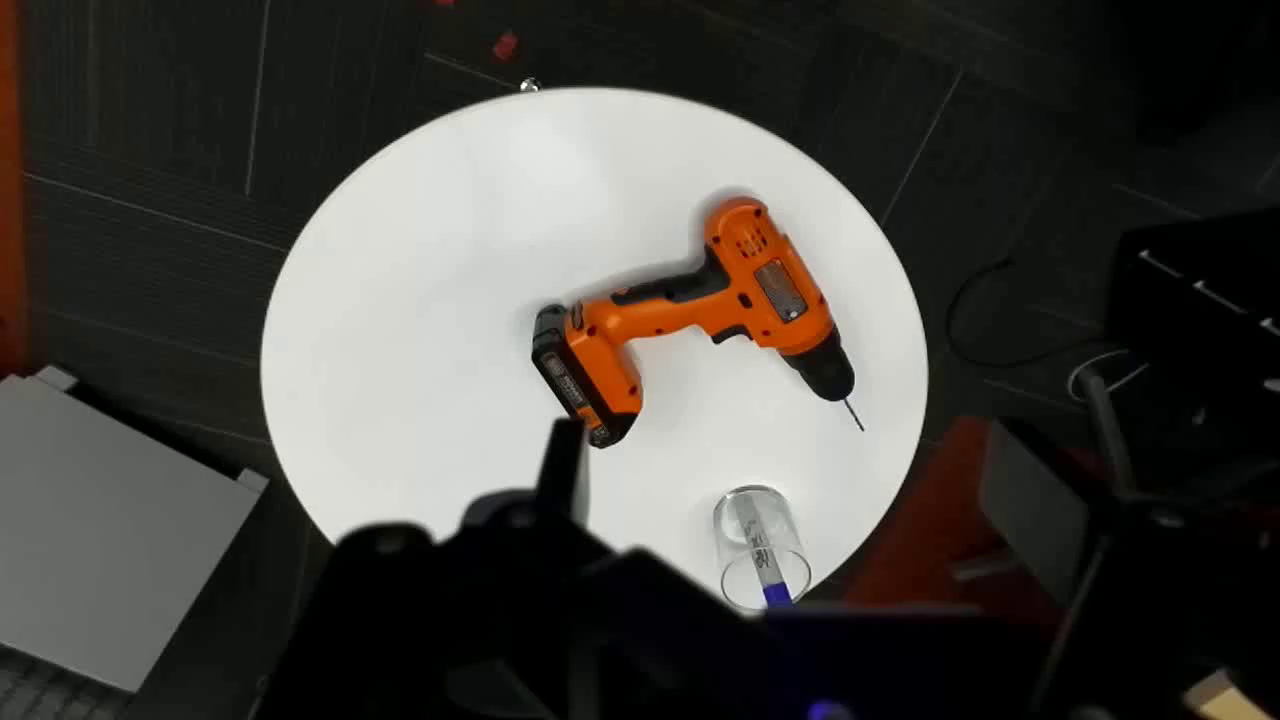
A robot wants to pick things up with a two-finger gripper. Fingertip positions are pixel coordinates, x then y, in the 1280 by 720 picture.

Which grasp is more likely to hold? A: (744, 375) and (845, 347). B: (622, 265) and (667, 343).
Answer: B

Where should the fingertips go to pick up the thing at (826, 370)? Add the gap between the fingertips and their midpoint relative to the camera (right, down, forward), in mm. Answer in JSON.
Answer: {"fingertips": [[738, 343], [844, 317]], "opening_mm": 90, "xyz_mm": [122, -26, 613]}

